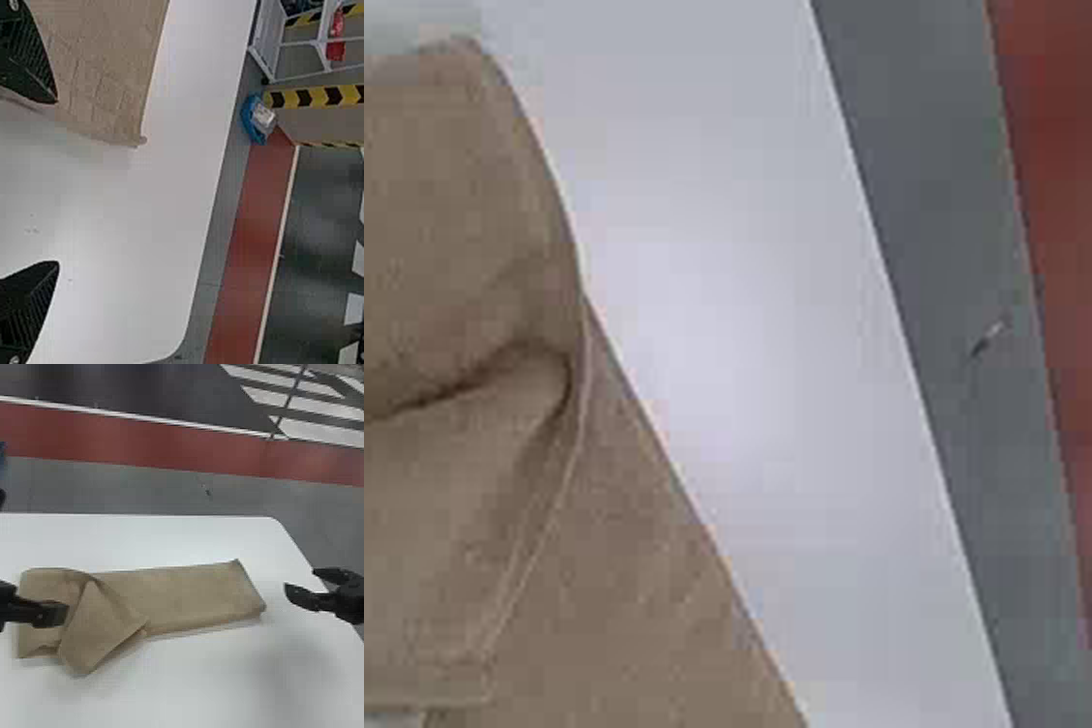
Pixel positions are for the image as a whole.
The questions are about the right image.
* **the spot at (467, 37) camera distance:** 29 cm.
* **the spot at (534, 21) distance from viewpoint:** 34 cm.
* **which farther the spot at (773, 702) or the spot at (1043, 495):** The spot at (1043, 495).
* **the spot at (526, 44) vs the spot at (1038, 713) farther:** The spot at (1038, 713).
